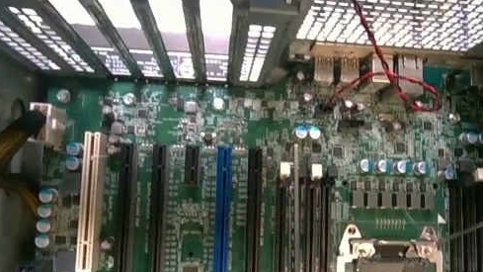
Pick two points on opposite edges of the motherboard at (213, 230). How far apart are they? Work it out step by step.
Real size ~ 27.4 cm
Edge pixels: (35, 238), (450, 220)
Size in pixels = sqrt((450 - 35)**2 + (238 - 220)**2) = 415 px
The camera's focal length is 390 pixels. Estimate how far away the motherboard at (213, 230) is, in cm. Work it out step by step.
Depth = focal length * real size / size in pixels = 390 * 27.4 / 415 = 25.7 cm
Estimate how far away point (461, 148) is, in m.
0.281
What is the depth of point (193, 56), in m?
0.215
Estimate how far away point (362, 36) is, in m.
0.229
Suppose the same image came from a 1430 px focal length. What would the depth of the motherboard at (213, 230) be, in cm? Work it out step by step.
Depth = focal length * real size / size in pixels = 1430 * 27.4 / 415 = 94.4 cm
